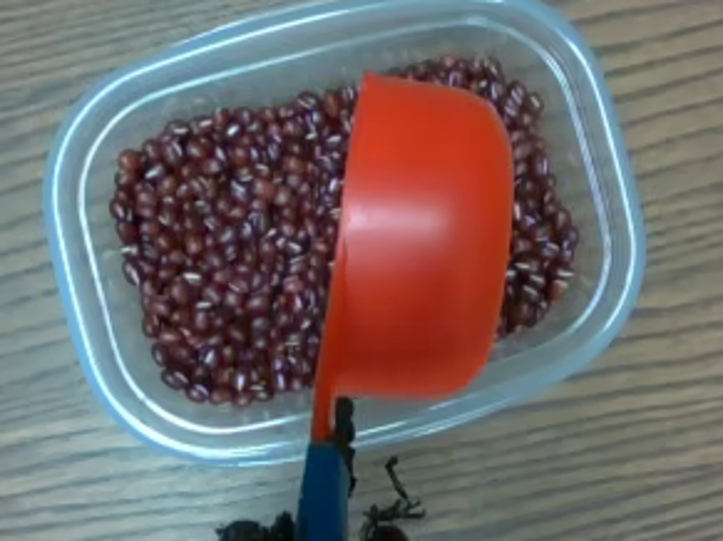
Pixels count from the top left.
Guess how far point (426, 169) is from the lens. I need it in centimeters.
13.8 cm, roughly.

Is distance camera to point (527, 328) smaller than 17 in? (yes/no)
Yes

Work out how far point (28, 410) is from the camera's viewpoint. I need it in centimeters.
I'd say 28.3 cm.

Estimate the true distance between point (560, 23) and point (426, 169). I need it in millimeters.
They're about 107 mm apart.

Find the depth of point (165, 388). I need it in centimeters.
That's 23.9 cm.

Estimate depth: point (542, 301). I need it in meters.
It's 0.250 m away.

